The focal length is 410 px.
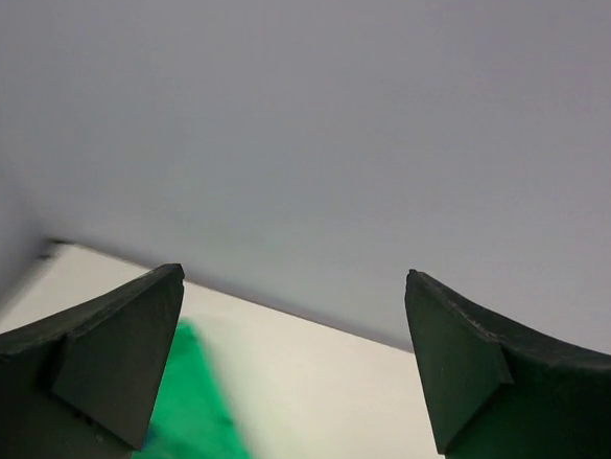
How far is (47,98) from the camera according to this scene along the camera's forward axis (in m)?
0.387

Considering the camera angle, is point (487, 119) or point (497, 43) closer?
point (497, 43)

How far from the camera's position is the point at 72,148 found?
435mm

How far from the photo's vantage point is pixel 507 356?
7.3 cm

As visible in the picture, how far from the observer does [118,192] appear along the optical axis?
470 millimetres

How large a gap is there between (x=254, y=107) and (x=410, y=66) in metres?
0.122

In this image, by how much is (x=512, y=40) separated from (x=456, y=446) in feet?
0.710

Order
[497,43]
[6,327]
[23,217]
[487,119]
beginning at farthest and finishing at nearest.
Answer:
[23,217], [6,327], [487,119], [497,43]

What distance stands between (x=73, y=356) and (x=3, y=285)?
57.8 cm

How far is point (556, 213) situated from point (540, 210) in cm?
1.1

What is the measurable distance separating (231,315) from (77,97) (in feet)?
0.931

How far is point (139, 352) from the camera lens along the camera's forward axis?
114 millimetres

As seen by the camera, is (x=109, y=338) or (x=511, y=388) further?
(x=109, y=338)

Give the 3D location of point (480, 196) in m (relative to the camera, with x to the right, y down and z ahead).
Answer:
(0.133, -0.025, 0.309)

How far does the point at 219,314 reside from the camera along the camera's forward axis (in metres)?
0.501

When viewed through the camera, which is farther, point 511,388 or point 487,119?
point 487,119

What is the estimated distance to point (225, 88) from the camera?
0.312 m

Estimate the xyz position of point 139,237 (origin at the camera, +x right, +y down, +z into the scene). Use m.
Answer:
(-0.216, 0.011, 0.533)

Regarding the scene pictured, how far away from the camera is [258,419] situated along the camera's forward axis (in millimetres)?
425

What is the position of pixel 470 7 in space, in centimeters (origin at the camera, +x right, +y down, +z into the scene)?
(8.9, -11.9, 21.9)

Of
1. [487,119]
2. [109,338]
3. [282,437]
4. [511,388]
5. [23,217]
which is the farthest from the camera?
[23,217]

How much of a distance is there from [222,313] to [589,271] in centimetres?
38.1

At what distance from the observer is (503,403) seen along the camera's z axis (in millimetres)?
74
